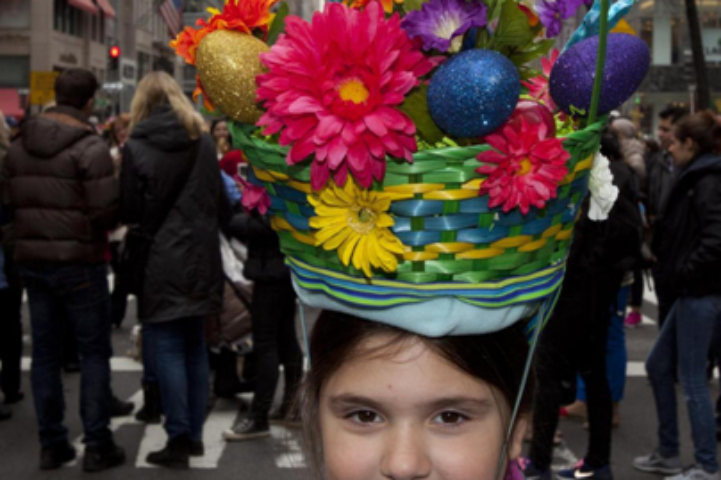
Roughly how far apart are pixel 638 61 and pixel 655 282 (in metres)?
5.18

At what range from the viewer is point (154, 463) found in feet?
23.0

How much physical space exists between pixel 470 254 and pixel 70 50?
5603 centimetres

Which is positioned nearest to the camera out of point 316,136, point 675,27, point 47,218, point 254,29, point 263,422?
point 316,136

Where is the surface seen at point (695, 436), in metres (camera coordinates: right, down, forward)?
(1.86, 1.09, 6.43)

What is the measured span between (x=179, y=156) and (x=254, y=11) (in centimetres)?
478

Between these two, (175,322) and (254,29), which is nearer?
(254,29)

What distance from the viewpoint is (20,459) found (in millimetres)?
7182

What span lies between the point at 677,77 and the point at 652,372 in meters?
51.6

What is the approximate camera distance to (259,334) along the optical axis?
767 cm

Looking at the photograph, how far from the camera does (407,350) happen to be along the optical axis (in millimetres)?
1732

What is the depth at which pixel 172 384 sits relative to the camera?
22.5 feet

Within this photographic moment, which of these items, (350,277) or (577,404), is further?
(577,404)

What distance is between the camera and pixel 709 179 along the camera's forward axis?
6.29 meters

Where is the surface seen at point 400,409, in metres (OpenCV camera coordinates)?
(0.06, 0.25, 1.72)

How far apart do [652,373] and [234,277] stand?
3.11 meters

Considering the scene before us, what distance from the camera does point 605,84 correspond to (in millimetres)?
1767

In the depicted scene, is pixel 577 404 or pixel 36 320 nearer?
pixel 36 320

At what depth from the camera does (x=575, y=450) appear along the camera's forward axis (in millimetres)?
7267

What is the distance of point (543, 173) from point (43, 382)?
5.58 meters

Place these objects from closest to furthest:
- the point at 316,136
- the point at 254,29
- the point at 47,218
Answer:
the point at 316,136, the point at 254,29, the point at 47,218

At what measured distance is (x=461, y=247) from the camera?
169 centimetres

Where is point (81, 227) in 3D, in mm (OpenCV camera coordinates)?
(-1527, -75, 6506)
